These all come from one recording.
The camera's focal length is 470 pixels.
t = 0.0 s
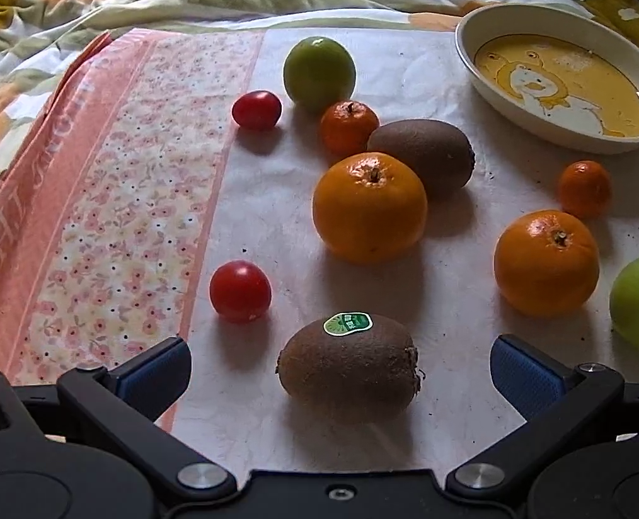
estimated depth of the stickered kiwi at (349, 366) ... 19cm
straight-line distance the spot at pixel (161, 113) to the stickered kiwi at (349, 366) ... 26cm
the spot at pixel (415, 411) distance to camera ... 21cm
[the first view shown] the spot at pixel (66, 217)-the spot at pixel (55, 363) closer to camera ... the spot at pixel (55, 363)
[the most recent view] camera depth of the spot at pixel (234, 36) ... 40cm
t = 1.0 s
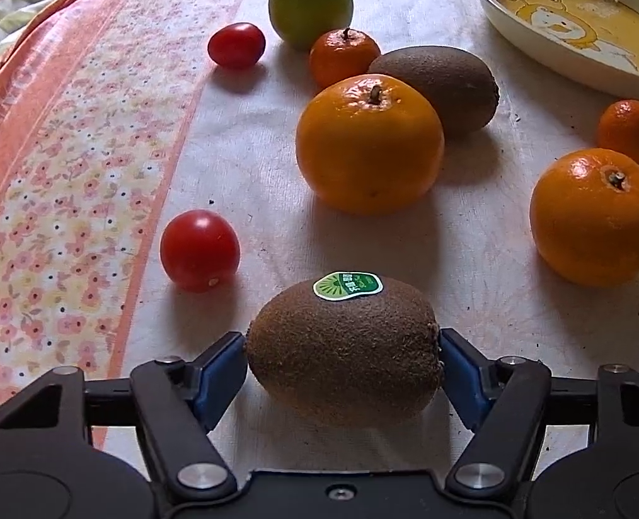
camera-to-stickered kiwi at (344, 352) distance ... 12cm
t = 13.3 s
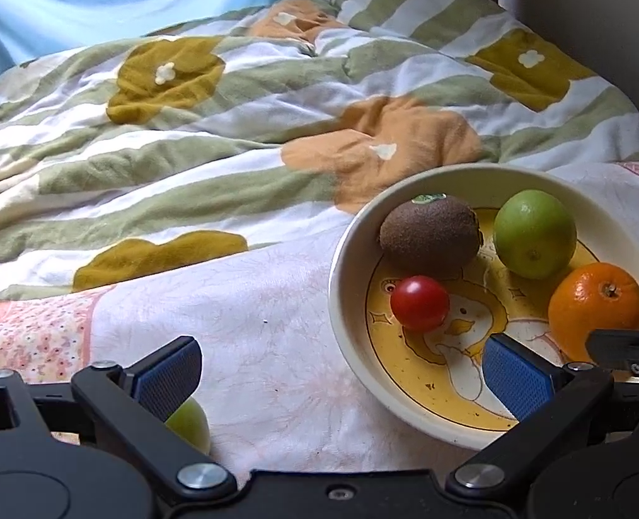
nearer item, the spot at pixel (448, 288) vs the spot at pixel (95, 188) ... the spot at pixel (448, 288)
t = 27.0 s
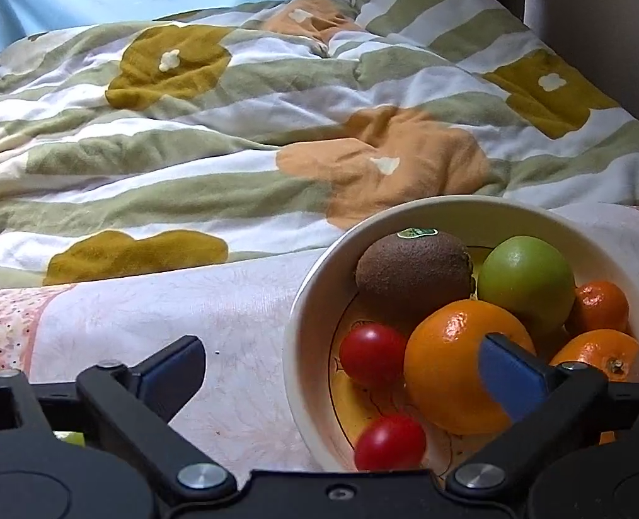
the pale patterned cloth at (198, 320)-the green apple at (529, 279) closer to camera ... the green apple
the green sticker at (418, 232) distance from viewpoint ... 24cm
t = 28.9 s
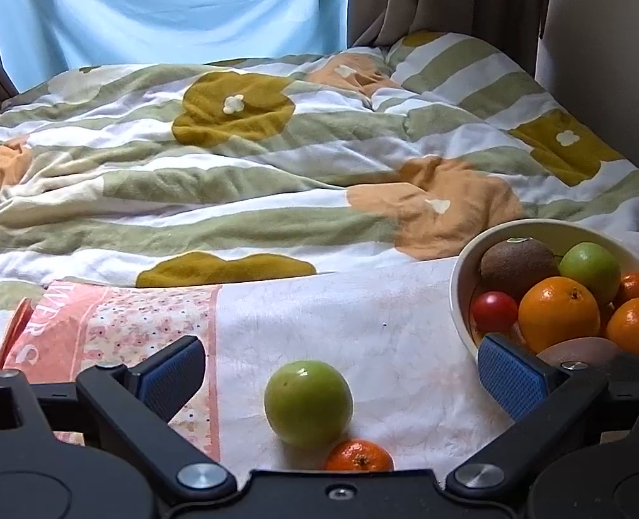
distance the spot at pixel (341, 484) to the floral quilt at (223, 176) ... 76cm
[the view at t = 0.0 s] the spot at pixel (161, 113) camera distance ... 35cm
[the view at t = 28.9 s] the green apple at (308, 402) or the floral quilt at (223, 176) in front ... the green apple
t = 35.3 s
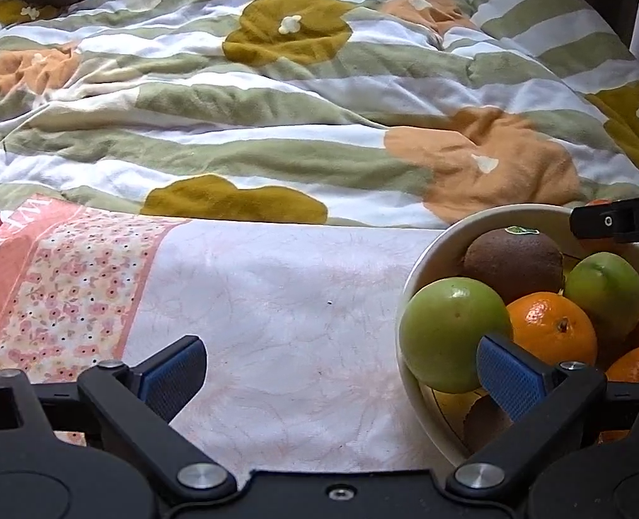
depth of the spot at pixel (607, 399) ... 9cm
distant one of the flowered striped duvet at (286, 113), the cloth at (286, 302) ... the flowered striped duvet
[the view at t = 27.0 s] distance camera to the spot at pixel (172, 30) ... 82cm
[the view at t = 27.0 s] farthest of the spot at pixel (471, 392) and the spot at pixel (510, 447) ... the spot at pixel (471, 392)
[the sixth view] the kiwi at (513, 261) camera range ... 25cm
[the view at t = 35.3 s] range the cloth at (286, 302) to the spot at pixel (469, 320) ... 13cm
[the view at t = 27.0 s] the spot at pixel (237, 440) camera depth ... 22cm
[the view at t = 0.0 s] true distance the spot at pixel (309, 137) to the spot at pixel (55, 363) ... 22cm
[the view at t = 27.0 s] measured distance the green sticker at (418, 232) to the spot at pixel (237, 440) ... 14cm
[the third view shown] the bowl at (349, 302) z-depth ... 26cm
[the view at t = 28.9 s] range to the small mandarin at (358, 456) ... 24cm
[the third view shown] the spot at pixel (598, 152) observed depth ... 56cm
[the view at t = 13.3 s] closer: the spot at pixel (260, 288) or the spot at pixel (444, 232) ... the spot at pixel (444, 232)
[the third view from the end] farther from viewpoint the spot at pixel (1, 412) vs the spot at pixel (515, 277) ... the spot at pixel (515, 277)
